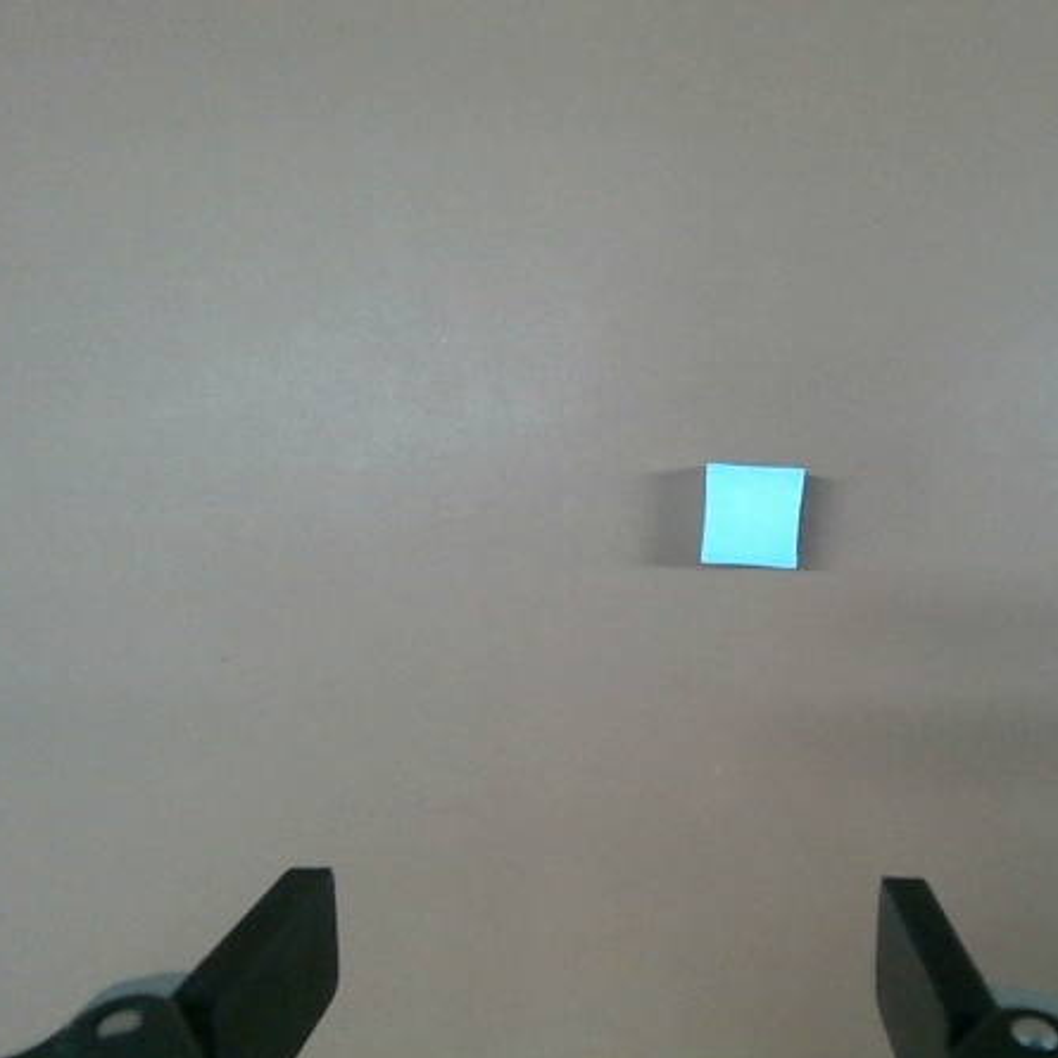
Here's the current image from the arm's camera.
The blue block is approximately 6.0 centimeters in width.
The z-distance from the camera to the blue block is 56.7 centimeters.
